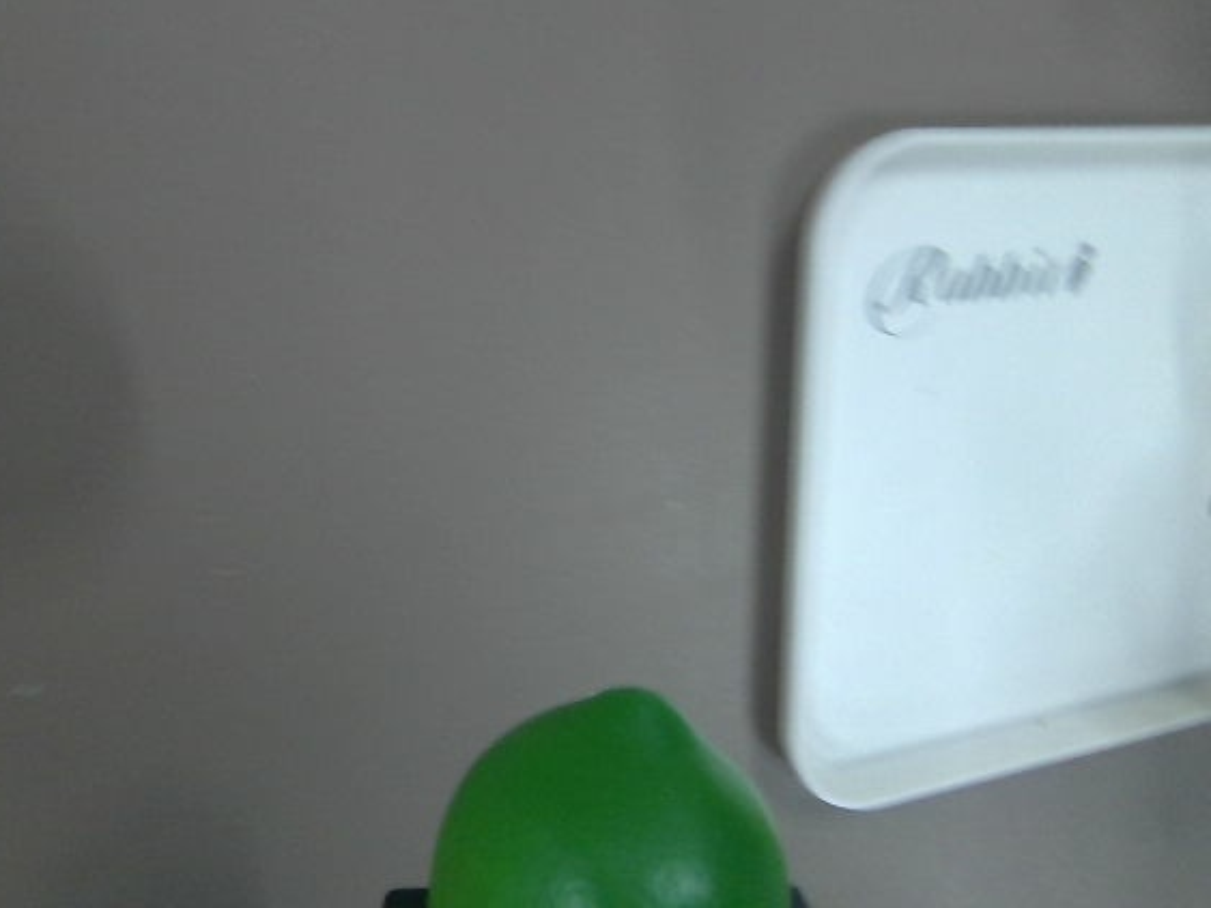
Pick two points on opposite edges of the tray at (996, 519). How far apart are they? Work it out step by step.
Real size: about 22.2 cm
Edges: (994, 130), (994, 777)
Size in pixels = 777 - 130 = 647 px
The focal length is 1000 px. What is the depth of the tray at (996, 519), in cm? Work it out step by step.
Depth = focal length * real size / size in pixels = 1000 * 22.2 / 647 = 34.3 cm
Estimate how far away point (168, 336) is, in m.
0.23
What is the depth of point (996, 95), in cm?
29.6
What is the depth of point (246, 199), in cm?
23.0
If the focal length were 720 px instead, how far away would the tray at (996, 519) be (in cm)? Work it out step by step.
Depth = focal length * real size / size in pixels = 720 * 22.2 / 647 = 24.7 cm
